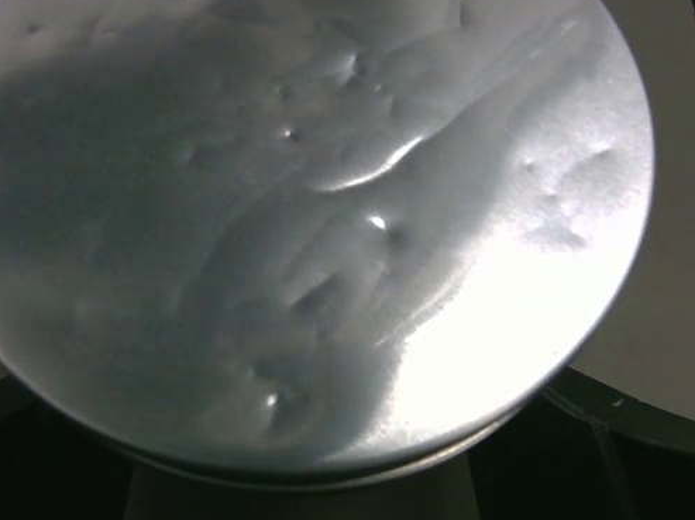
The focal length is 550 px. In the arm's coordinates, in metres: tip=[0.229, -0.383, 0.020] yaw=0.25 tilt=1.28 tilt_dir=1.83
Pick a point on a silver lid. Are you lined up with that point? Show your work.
Silver lid: at (288, 185)
Where the gripper would land if lowered vertically: (301, 324)
Gap right in the picture ≈ 0.003 m
Gap up in the picture ≈ -0.010 m (measured parallel to the ground, though from here the point appears above the landing spot)
Picture right, in the arm's axes = (cos(yaw), sin(yaw)) = (cos(0.25), sin(0.25)) = (0.969, 0.247)
Picture up, in the arm's axes = (-sin(yaw), cos(yaw)) = (-0.247, 0.969)
Move = gap right × picture right + gap up × picture up = 0.003 × (0.969, 0.247) + (-0.010) × (-0.247, 0.969) = (0.005, -0.009) m
New position = tip + move = (0.229, -0.383) + (0.005, -0.009) = (0.234, -0.392) m
Length of the move = √(0.005² + (-0.009)²) = 0.010 m
Lined up (within 0.02 m)? 0.010 < 0.02, so yes
